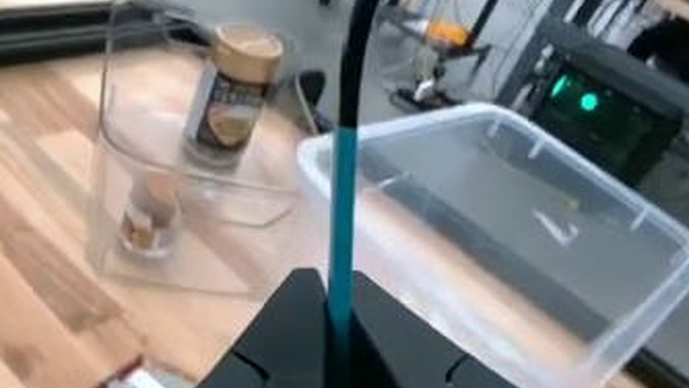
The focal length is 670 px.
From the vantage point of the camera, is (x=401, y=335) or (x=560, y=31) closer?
(x=401, y=335)

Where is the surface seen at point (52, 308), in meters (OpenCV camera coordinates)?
(-0.179, 0.070, 0.395)

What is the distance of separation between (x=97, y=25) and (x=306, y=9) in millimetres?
3127

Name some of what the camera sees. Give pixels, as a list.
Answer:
- thin teal straw (341, 159)

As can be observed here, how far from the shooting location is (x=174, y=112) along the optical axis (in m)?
0.632

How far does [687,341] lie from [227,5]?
2.438 metres

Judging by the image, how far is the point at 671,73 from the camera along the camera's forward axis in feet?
9.786

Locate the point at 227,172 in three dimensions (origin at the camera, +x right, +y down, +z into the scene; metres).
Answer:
(-0.104, -0.019, 0.587)

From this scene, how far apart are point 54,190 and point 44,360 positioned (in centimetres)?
15.5

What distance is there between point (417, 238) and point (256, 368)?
560 millimetres

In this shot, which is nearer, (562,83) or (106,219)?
(106,219)

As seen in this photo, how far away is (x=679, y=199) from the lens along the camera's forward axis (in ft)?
10.982

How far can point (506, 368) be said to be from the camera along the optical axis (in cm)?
29.6

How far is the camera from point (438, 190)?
52.3 centimetres

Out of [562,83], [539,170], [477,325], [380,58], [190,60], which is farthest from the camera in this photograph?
[380,58]

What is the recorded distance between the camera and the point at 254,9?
3409mm

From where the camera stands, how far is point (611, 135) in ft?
9.432

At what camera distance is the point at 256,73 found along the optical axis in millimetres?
544
